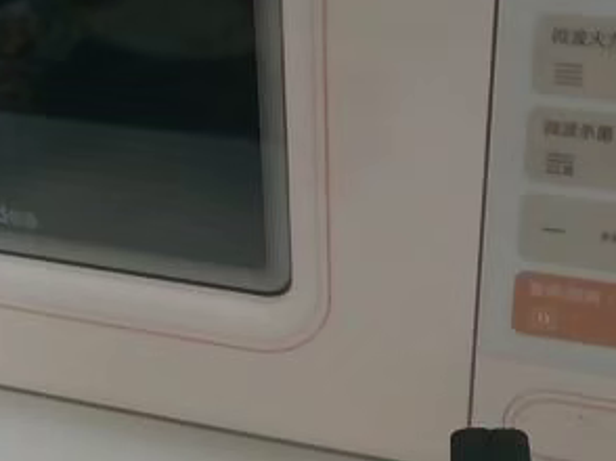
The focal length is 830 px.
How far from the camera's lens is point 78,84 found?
273 mm

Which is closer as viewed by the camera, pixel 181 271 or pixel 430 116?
pixel 430 116

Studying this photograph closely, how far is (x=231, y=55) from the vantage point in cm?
24.8

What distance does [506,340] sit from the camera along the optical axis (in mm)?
252

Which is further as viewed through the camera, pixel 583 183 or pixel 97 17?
pixel 97 17

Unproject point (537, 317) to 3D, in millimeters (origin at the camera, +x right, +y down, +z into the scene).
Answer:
(69, 26, 245)

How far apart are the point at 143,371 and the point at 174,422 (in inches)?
1.27

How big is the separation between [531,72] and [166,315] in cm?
15.7

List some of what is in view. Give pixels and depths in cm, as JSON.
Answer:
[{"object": "horizontally elongated button", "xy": [589, 430], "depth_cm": 25.6}]

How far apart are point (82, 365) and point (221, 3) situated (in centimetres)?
15.8

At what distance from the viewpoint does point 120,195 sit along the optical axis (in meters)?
0.29

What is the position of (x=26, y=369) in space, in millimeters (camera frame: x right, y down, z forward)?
(-107, 53, 345)

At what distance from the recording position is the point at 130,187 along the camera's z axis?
285 mm

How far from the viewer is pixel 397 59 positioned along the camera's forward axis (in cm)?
22.6

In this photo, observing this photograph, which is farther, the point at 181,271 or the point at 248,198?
the point at 181,271

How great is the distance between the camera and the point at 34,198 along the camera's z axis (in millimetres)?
302

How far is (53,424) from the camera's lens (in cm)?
34.6

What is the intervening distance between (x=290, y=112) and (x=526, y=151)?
7.1 cm
